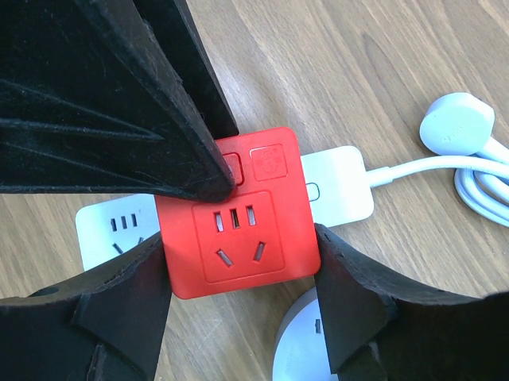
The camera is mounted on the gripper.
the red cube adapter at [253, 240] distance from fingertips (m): 0.032
